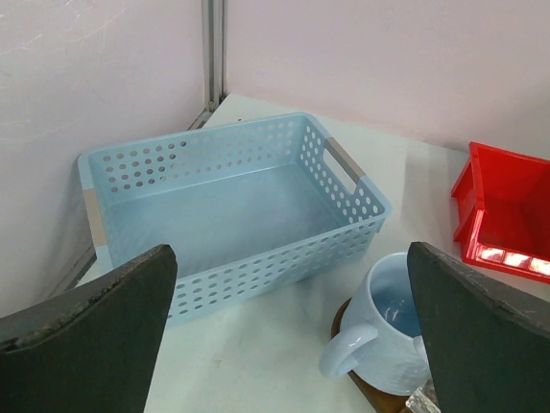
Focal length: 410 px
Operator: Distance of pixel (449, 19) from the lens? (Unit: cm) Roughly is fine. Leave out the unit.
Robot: 58
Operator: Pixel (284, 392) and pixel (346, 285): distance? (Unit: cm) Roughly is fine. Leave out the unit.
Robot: 14
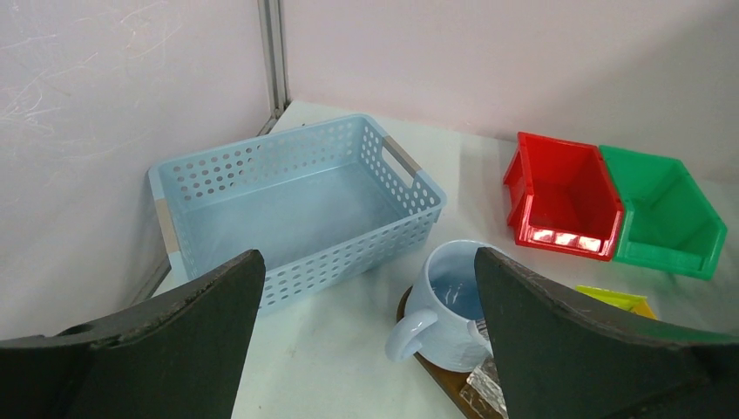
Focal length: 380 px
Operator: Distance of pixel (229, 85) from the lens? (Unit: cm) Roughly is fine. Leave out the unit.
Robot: 57
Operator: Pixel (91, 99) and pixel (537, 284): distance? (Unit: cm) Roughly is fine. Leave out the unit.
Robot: 41
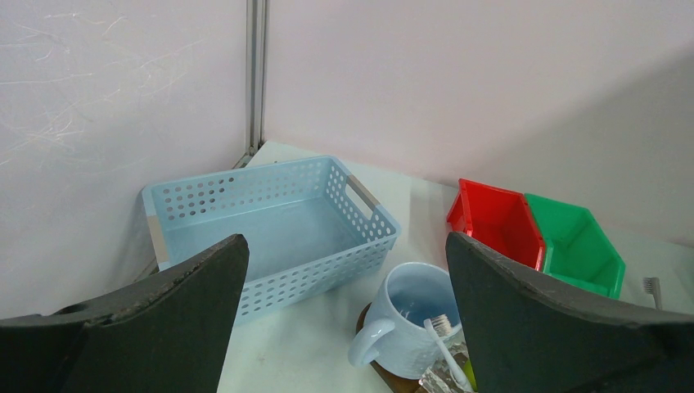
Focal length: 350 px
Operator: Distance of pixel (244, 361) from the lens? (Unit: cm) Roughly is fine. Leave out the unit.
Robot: 39
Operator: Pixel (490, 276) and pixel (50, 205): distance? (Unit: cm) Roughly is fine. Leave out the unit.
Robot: 40
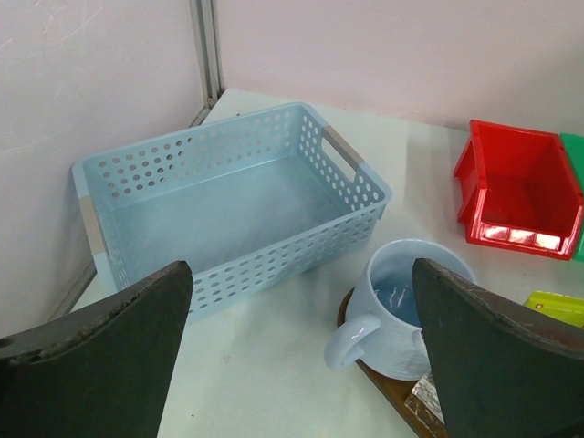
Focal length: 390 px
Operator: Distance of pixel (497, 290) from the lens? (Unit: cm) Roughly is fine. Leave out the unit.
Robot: 45
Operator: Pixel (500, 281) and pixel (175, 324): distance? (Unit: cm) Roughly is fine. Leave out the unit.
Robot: 43
